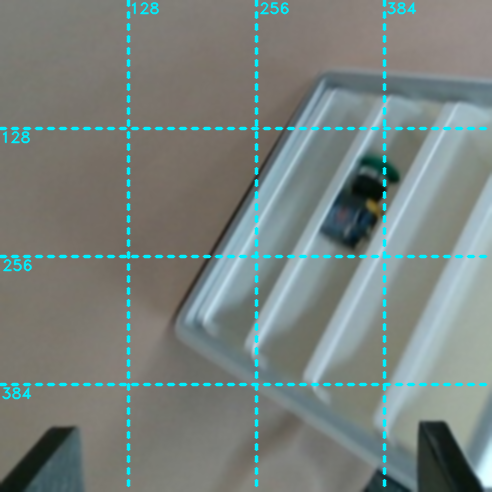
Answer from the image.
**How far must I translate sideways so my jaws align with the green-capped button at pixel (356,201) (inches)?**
right: 2.6 in

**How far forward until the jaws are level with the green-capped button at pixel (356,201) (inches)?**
12.6 in

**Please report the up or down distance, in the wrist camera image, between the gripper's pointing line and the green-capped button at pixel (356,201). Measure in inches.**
up: 1.9 in

